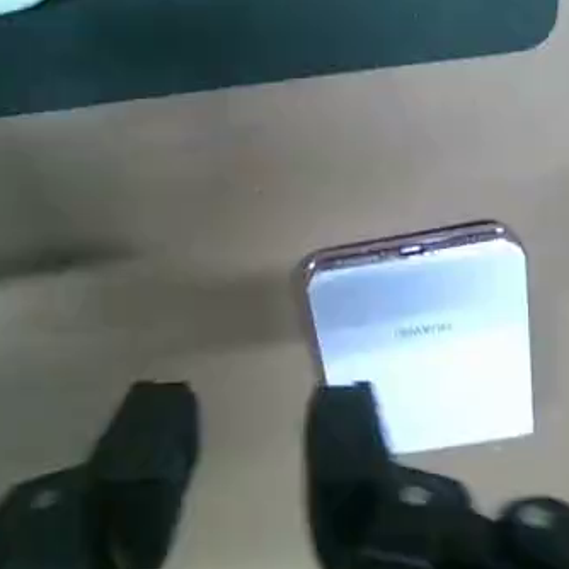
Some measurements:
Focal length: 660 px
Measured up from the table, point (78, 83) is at 0.0 in.
